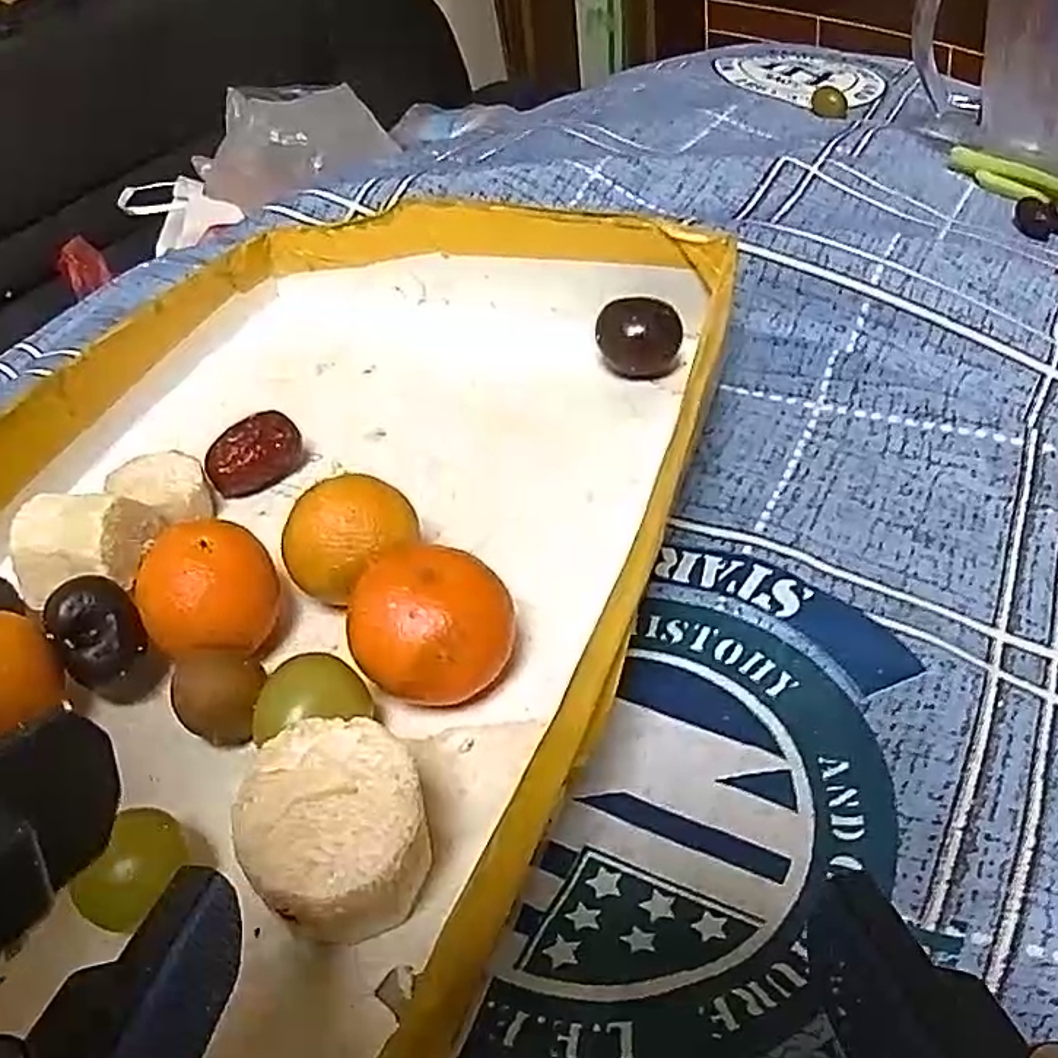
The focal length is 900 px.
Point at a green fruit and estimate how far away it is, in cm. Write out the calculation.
Location: (302, 688)
Edge pixels: (255, 705), (362, 679)
Apparent size = sqrt((362 - 255)**2 + (705 - 679)**2) = 110 px
Actual size ~ 2.3 cm
Depth = focal length * actual size / apparent size = 900 * 2.3 / 110 = 18.8 cm
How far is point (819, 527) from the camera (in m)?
0.229
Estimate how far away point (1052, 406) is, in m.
0.255
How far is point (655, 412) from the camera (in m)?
0.267
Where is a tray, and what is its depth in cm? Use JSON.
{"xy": [425, 339], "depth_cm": 30.6}
